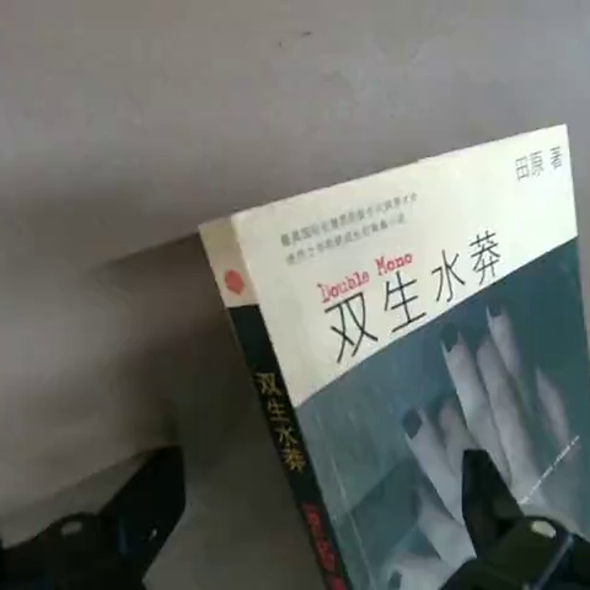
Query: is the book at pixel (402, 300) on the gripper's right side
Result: yes
